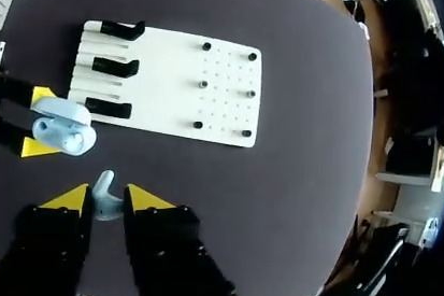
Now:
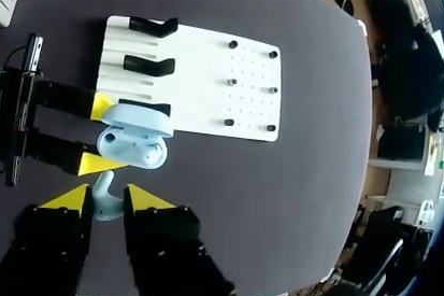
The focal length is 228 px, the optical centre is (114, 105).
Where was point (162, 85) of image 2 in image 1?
[130, 86]
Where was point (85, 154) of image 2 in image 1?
[26, 138]
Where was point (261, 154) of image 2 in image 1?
[236, 160]
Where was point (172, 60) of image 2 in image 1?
[136, 62]
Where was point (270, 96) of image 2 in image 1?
[247, 100]
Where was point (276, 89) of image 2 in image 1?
[254, 93]
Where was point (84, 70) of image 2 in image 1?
[62, 71]
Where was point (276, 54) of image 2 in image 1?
[256, 56]
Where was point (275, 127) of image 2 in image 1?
[252, 132]
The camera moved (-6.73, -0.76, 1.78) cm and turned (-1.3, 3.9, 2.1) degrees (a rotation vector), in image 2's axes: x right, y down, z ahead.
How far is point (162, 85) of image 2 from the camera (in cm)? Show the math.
Match in image 1: (130, 86)
Lens distortion: small
Corrected for the turn = (130, 86) rotated by (1.3, -3.9, -2.1) degrees = (114, 81)
Disparity in x = 114 - 162 = -48 px
Pixels from centre = 114 - 114 = 0 px
Depth = (focal length * move right - pixels from centre * move ahead) / disparity = (228 * (-6.73) - 0 * 1.78) / (-48) = (-1534.44 - 0) / (-48) = -1534.44 / (-48) = 32.0 cm
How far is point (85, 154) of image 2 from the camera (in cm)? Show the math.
Match in image 1: (26, 138)
Lens distortion: too large to triangulate
Depth ~ 16.7 cm
